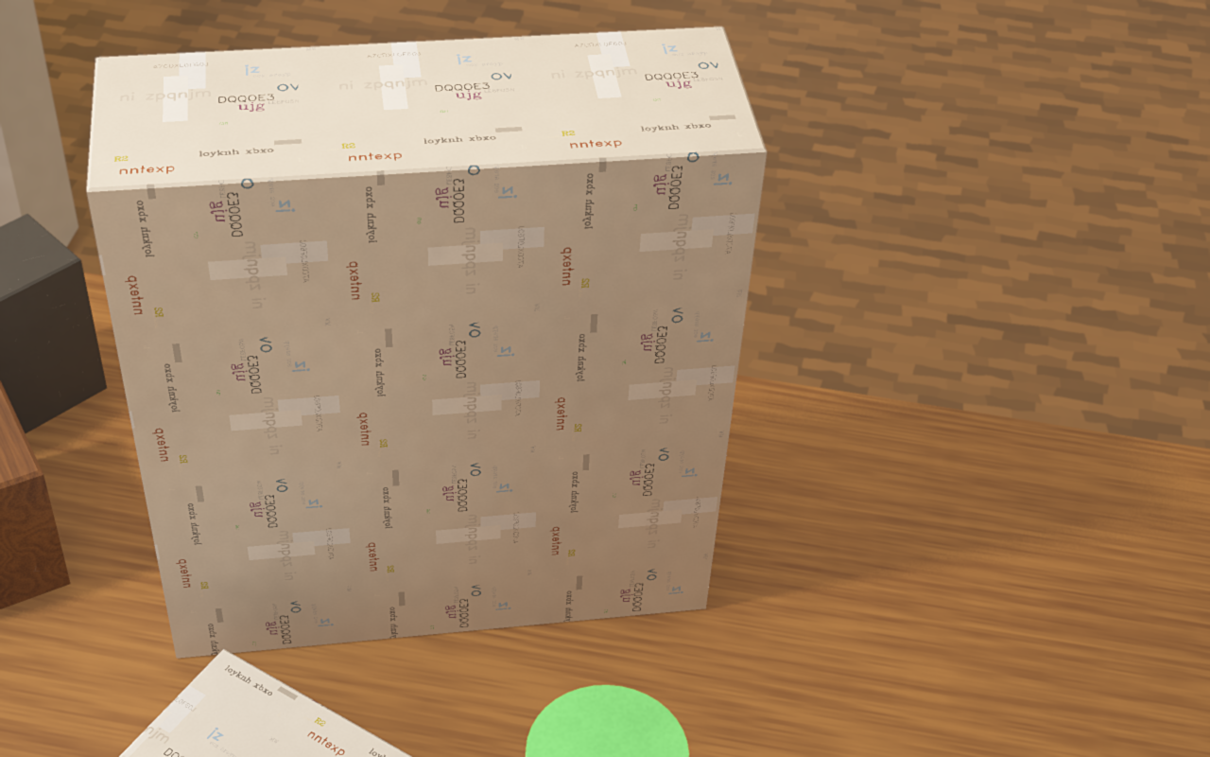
<question>Please estimate how far the box @ (x=427, y=326) lies from the point at (x=425, y=214).</question>
<answer>4.2 centimetres</answer>
<question>Guess how far the box @ (x=427, y=326) is from the lens.</question>
<answer>54.3 centimetres</answer>
<question>For the log: distance between the point at (x=232, y=673) and the point at (x=41, y=220)?</question>
<answer>156.3 centimetres</answer>
<question>So how far away from us is the point at (x=368, y=141) in this picture?</question>
<answer>51.0 centimetres</answer>
<question>distance the point at (x=602, y=25) and the point at (x=787, y=235)</question>
<answer>47.9 centimetres</answer>
